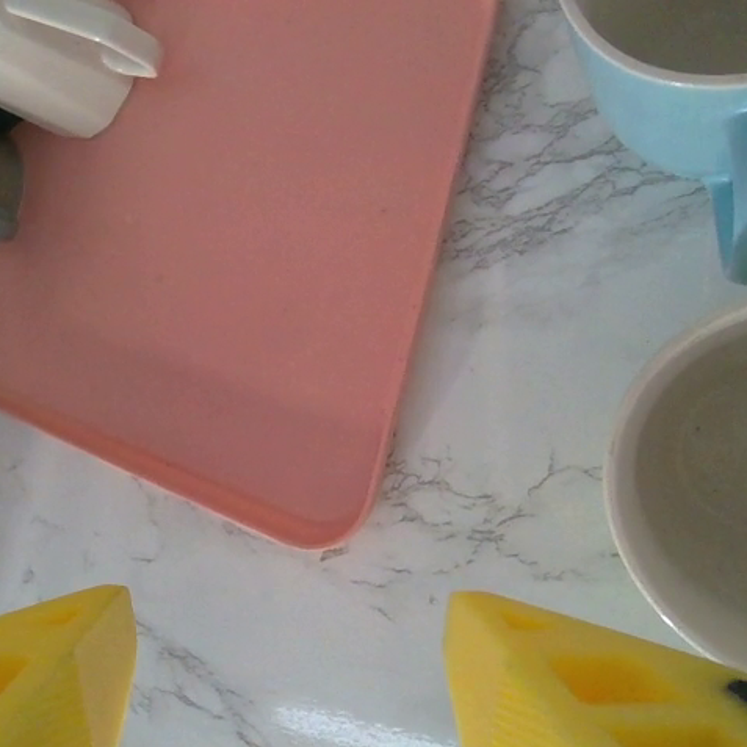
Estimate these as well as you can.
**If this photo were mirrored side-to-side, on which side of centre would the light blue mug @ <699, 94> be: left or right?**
left

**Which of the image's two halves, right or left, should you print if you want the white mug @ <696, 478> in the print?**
right

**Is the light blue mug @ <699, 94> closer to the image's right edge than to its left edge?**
yes

